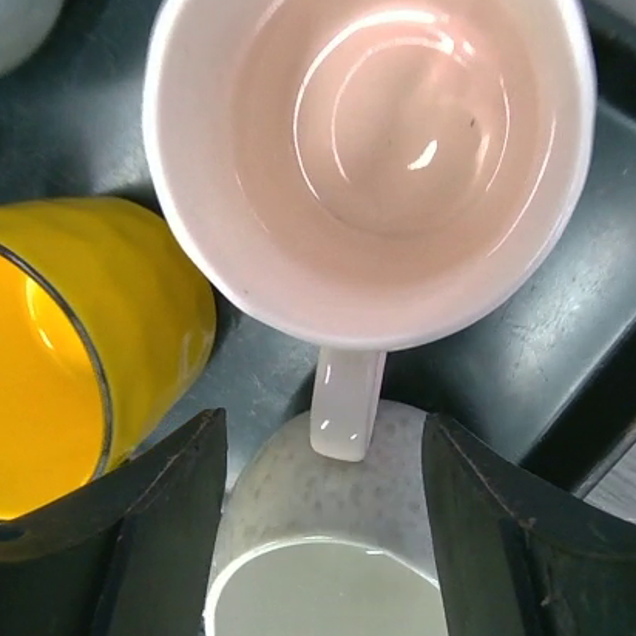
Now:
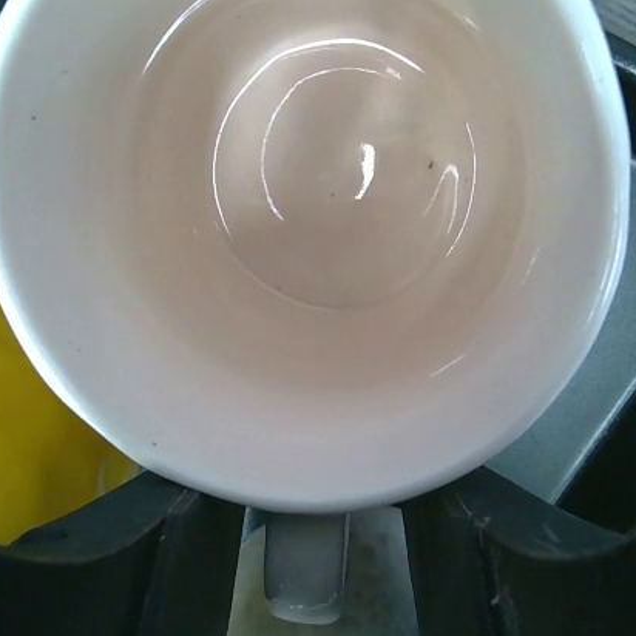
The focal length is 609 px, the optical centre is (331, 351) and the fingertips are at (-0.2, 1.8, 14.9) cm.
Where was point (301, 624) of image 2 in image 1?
[333, 459]
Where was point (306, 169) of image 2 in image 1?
[370, 119]
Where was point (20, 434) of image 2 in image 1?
[135, 300]
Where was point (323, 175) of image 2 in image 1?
[383, 125]
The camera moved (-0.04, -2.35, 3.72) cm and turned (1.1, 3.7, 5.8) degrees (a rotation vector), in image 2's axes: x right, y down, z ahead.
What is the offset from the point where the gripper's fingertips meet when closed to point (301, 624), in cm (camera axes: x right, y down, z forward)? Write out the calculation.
Same point in image 1: (333, 459)
Lens distortion: small
Without the rotation = (333, 459) rotated by (-1.1, -3.7, -5.8) degrees = (305, 472)
Shift in y = 472 - 624 = -152 px
Pixels from centre = 472 - 351 = 121 px
Depth = (focal length * move down - pixels from centre * move ahead) / shift = (609 * (-2.35) - 121 * 3.72) / (-152) = (-1431.15 - 450.12) / (-152) = -1881.27 / (-152) = 12.4 cm
Right of the camera = (x - centre x) * depth / focal length = (301 - 331) * 12.4 / 609 = -0.6 cm
Down from the camera = (y - centre y) * depth / focal length = (624 - 351) * 12.4 / 609 = 5.6 cm
Offset = (right, down, depth) - fingertips = (-0.6, 5.6, 12.4) - (-0.2, 1.8, 14.9) = (-0.4, 3.8, -2.5) cm
Between the fingers? maybe
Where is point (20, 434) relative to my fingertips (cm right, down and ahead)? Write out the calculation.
Same point in image 1: (135, 300)
Lens distortion: small
Without the rotation = (135, 300) rotated by (-1.1, -3.7, -5.8) degrees = (87, 333)
Shift in y = 333 - 434 = -101 px
Pixels from centre = 333 - 351 = -18 px
Depth = (focal length * move down - pixels from centre * move ahead) / shift = (609 * (-2.35) - (-18) * 3.72) / (-101) = (-1431.15 - (-66.96)) / (-101) = -1364.19 / (-101) = 13.5 cm
Right of the camera = (x - centre x) * depth / focal length = (20 - 331) * 13.5 / 609 = -6.9 cm
Down from the camera = (y - centre y) * depth / focal length = (434 - 351) * 13.5 / 609 = 1.8 cm
Offset = (right, down, depth) - fingertips = (-6.9, 1.8, 13.5) - (-0.2, 1.8, 14.9) = (-6.7, 0.0, -1.4) cm
Between the fingers? no
